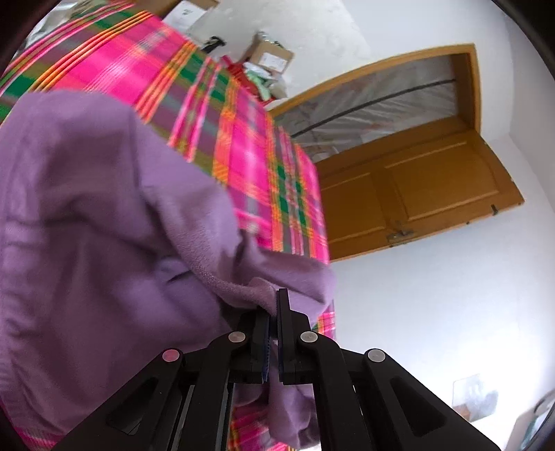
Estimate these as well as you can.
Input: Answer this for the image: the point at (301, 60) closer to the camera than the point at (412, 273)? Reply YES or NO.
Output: YES
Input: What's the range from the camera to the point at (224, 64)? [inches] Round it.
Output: ~35 inches
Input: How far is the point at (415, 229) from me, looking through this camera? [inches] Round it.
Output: ~46 inches
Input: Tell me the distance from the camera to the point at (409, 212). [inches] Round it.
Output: ~48 inches
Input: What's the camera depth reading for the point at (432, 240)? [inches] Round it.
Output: ~50 inches
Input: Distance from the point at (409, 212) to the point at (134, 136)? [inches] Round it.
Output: ~59 inches
